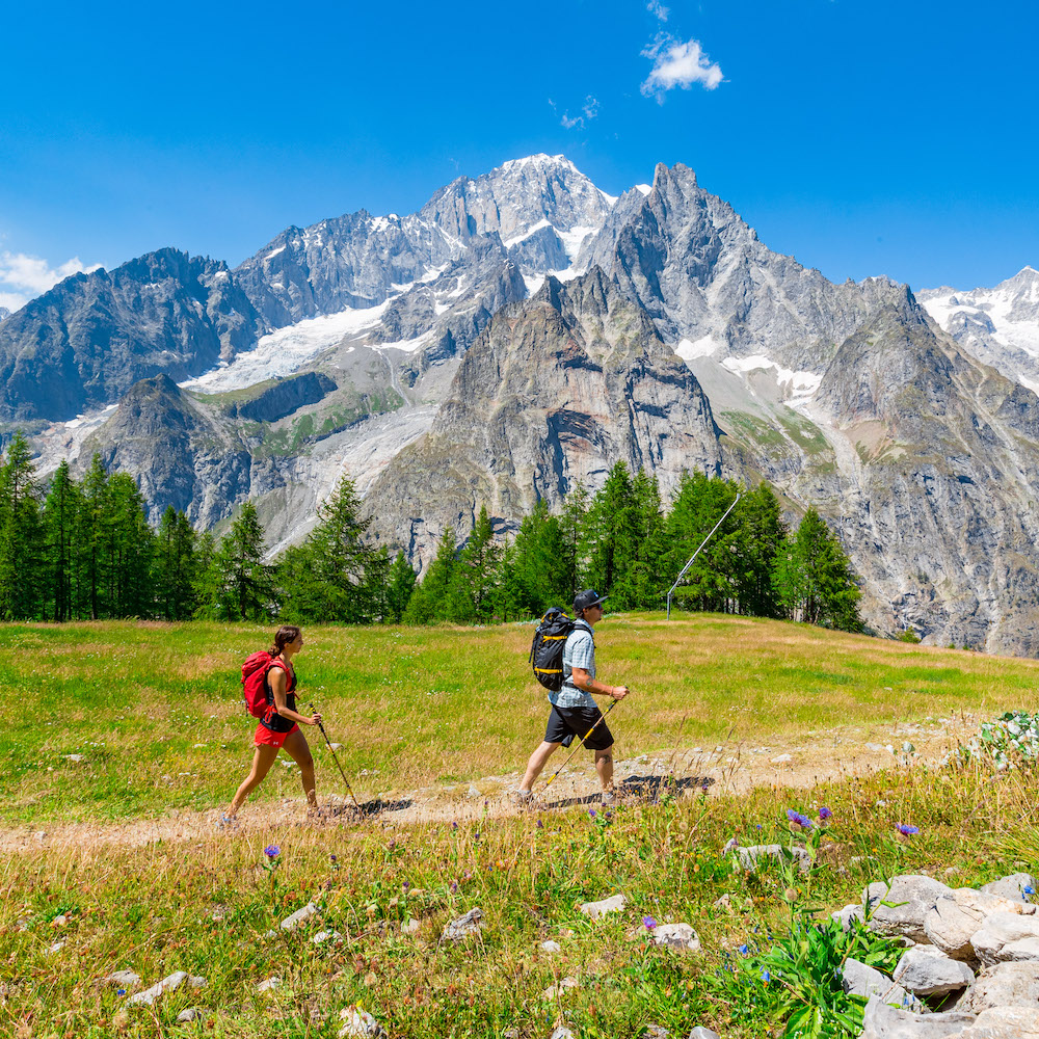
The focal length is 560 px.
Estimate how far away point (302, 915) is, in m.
4.559
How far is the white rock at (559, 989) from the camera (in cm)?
355.6
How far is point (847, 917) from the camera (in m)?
3.609
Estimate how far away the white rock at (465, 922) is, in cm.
427.7
